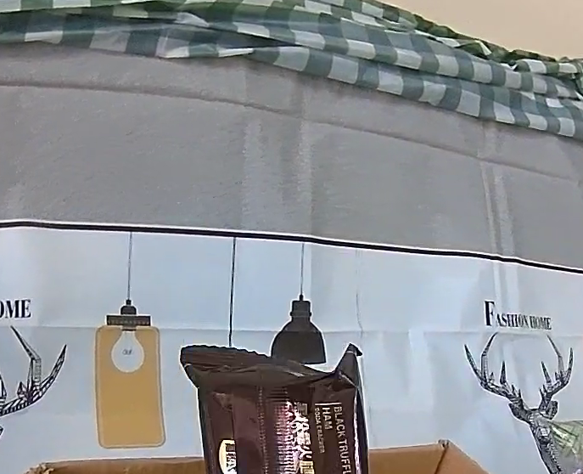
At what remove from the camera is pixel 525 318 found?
74.0 centimetres

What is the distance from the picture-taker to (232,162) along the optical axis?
0.608 metres

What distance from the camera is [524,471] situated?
0.619 m

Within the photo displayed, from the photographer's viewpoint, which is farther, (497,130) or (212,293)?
(497,130)

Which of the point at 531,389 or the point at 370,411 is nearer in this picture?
the point at 370,411

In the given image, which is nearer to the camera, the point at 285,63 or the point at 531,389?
the point at 285,63

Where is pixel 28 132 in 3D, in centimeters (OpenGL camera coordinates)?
(-23.2, 10.1, -52.6)

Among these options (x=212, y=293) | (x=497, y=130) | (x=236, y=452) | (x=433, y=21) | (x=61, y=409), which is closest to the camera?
(x=236, y=452)

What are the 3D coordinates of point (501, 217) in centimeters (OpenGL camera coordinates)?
(25.9, 3.0, -75.6)

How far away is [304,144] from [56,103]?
24.9 centimetres

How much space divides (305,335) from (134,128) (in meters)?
0.260

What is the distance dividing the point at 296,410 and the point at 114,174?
1.522ft

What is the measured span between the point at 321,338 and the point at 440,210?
8.43 inches

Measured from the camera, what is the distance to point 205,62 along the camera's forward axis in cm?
59.7

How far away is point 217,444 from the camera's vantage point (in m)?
0.130

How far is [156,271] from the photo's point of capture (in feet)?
1.875

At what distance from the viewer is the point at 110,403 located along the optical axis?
0.530 meters

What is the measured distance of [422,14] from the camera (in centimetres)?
86.2

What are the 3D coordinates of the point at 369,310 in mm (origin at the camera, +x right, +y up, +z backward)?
(81, -76, -653)

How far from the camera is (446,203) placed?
721 mm

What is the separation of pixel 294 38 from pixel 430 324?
13.32 inches

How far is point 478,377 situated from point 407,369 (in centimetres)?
9.5

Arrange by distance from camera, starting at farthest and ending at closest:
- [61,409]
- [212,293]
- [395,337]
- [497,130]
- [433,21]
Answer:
[433,21] > [497,130] > [395,337] > [212,293] > [61,409]
